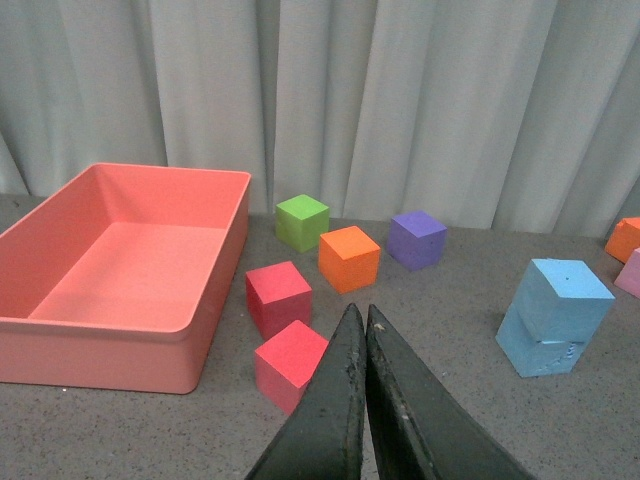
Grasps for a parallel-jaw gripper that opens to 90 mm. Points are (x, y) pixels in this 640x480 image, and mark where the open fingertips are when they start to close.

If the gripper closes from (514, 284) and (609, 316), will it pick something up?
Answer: Yes

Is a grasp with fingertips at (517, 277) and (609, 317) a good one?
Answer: Yes

